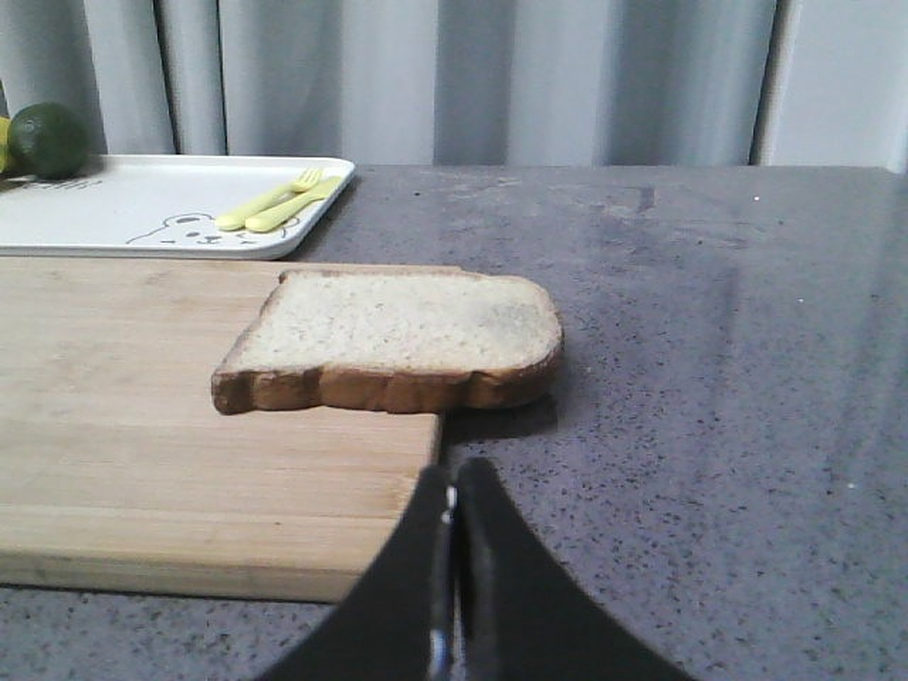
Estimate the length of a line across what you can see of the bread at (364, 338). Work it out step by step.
Actual span ≈ 13.7 cm
Endpoints: (237, 340), (562, 337)
Span in the image = √((562 - 237)² + (340 - 337)²) = 325 px
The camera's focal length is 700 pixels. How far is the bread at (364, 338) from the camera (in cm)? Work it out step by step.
Distance = focal length × actual span / span in the image = 700 × 13.7 / 325 = 29.5 cm
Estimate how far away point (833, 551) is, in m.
0.23
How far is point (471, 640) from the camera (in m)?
0.07
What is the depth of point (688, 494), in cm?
25.2
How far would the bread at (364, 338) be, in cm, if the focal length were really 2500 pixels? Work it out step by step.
Distance = focal length × actual span / span in the image = 2500 × 13.7 / 325 = 105.4 cm
